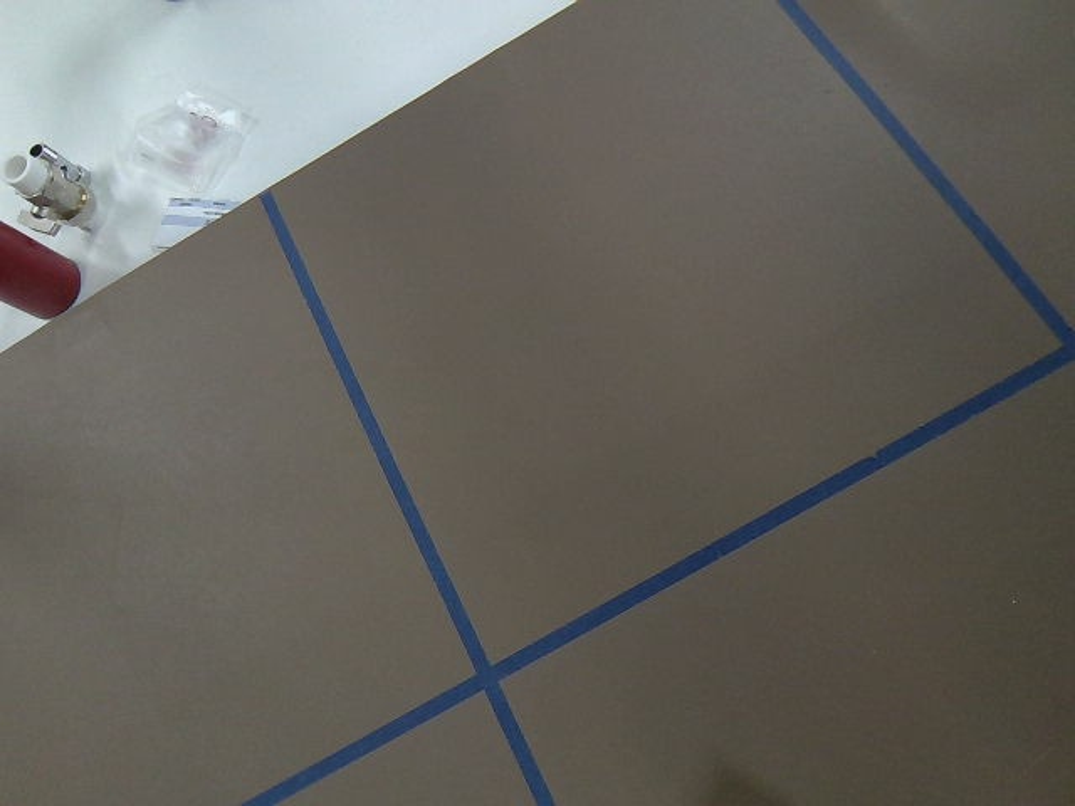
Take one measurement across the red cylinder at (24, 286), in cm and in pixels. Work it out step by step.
Real size ~ 6.1 cm
Edges: (14, 308), (45, 246)
Size in the image = sqrt((45 - 14)**2 + (308 - 246)**2) = 69 px
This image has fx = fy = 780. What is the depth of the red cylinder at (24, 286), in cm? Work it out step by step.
Distance from the camera = focal length * real size / size in the image = 780 * 6.1 / 69 = 69.0 cm
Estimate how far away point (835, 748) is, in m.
0.432
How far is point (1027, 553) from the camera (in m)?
0.435
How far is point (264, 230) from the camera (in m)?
0.596
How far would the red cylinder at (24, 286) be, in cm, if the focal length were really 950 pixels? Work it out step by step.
Distance from the camera = focal length * real size / size in the image = 950 * 6.1 / 69 = 84.0 cm
